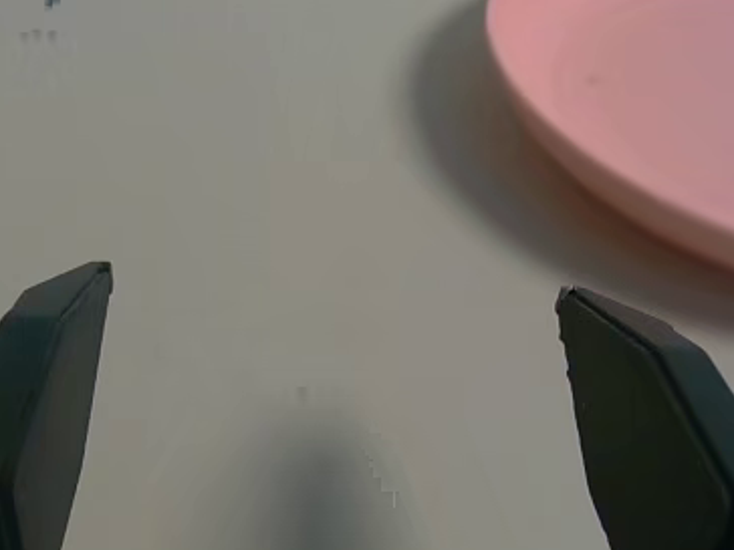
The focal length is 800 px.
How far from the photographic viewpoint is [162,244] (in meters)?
0.230

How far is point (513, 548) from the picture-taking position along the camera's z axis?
0.172 meters

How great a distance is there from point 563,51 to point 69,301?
219 mm

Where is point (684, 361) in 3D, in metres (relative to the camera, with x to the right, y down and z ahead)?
(0.038, 0.011, 0.102)

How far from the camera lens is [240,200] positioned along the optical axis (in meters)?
0.242

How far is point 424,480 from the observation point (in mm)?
182

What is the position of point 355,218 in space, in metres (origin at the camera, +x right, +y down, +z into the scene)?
(-0.004, -0.017, 0.238)

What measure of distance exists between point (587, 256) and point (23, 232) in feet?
0.542

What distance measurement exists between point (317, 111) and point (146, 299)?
3.74 inches

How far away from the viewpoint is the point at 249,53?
0.296 m

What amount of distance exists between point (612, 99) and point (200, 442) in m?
0.169

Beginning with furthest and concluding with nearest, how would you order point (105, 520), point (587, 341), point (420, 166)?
point (420, 166)
point (105, 520)
point (587, 341)

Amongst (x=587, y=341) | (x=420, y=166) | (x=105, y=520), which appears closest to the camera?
(x=587, y=341)

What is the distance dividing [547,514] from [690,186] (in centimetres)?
11.2

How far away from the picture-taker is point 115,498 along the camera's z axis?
177 millimetres

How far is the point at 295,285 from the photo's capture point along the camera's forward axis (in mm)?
220

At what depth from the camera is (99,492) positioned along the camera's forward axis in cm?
17.8

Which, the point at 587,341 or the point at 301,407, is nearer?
the point at 587,341

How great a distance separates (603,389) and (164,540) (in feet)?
0.341

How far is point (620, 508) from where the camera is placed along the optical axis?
108mm

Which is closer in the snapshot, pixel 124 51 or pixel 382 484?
pixel 382 484

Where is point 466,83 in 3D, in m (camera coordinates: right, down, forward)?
(0.034, -0.067, 0.282)

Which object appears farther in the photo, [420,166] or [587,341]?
[420,166]
